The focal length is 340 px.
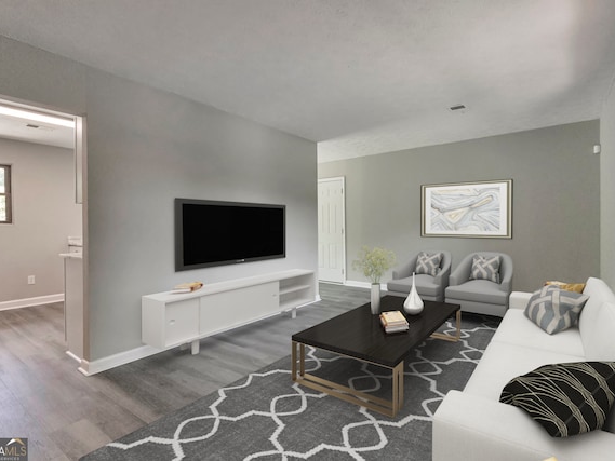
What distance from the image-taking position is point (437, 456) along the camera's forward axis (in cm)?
129

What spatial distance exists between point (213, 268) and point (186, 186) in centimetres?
96

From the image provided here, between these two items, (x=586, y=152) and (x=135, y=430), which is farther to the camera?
(x=586, y=152)

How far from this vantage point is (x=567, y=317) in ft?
8.33

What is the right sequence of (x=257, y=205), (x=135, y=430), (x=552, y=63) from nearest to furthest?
1. (x=135, y=430)
2. (x=552, y=63)
3. (x=257, y=205)

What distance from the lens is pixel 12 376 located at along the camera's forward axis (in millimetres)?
2708

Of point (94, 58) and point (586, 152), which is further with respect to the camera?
point (586, 152)

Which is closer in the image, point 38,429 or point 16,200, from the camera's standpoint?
point 38,429

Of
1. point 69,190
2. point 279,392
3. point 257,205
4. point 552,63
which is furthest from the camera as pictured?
point 69,190

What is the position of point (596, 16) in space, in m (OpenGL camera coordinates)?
(1.87, 1.38, -2.22)

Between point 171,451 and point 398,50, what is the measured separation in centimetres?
304

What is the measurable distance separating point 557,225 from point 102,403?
556 centimetres

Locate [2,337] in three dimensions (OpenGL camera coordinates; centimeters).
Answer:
(-326, -115, -363)

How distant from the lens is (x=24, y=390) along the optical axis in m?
2.49

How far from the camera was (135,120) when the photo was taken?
3101 millimetres

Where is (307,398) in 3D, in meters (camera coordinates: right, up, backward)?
(0.00, -1.16, -2.34)

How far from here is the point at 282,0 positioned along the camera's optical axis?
2025 mm

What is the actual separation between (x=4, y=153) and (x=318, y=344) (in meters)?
5.46

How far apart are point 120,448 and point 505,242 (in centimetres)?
522

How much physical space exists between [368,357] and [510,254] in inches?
154

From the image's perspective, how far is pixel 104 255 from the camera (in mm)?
2885

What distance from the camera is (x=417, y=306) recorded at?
3.08 metres

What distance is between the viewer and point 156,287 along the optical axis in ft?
10.8
